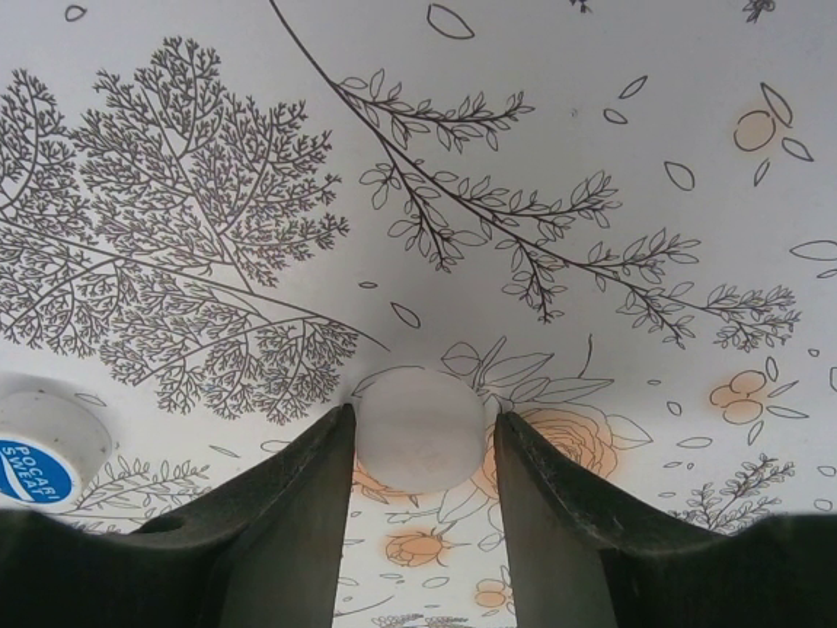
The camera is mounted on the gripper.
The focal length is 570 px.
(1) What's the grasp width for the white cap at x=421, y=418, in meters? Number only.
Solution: 0.03
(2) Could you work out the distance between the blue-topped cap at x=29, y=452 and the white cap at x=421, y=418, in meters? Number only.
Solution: 0.10
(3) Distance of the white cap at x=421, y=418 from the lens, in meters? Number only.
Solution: 0.14
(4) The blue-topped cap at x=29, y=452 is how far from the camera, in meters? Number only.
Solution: 0.14
